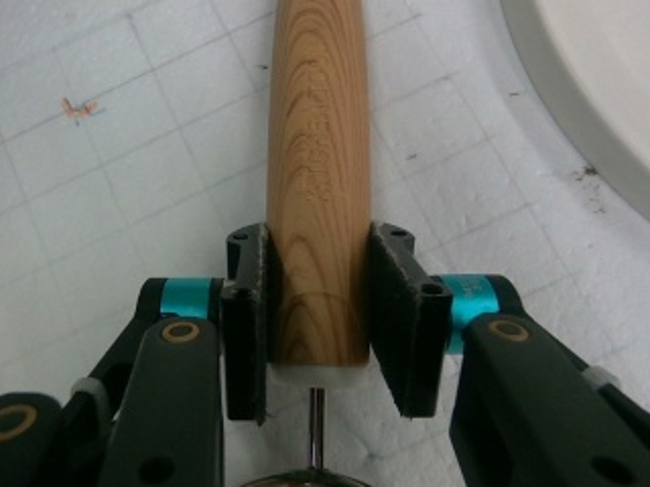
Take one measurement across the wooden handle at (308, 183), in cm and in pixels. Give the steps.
Actual size ≈ 2.0 cm
Opposite edges: (269, 183), (368, 183)
Size in pixels = 368 − 269 = 99 px
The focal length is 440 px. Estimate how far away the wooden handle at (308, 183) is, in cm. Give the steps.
Distance = focal length × actual size / size in pixels = 440 × 2.0 / 99 = 8.9 cm
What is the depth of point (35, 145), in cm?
12.5
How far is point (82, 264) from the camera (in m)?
0.118
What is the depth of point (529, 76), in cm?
11.4
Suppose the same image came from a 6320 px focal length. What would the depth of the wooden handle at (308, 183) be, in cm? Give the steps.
Distance = focal length × actual size / size in pixels = 6320 × 2.0 / 99 = 127.7 cm
